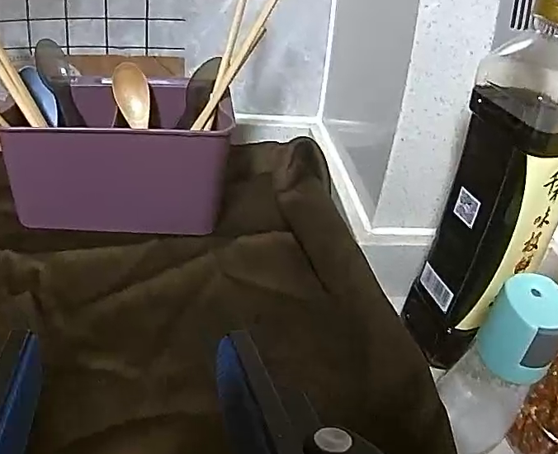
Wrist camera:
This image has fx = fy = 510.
camera proximity pixel (520, 240) vs pixel (16, 374): pixel (16, 374)
pixel (437, 85) camera range: 335 mm
lens-to-pixel (226, 243) distance: 420 mm
spatial distance pixel (483, 243) to pixel (520, 240): 26 mm
nearer item, pixel (483, 243) vs pixel (240, 215): pixel (483, 243)
